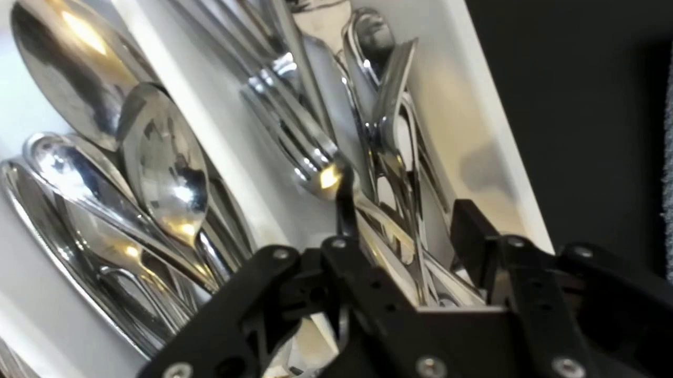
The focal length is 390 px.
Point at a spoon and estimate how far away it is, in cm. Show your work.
Location: (87, 66)
Endpoints: (46, 98), (110, 26)
Size in the image = √((110 - 46)² + (98 - 26)²) = 96 px
True size ≈ 3.7 cm
Distance = focal length · true size / size in the image = 390 · 3.7 / 96 = 15.0 cm
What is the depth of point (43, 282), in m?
0.15
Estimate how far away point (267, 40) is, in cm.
16.1
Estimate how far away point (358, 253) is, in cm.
11.9
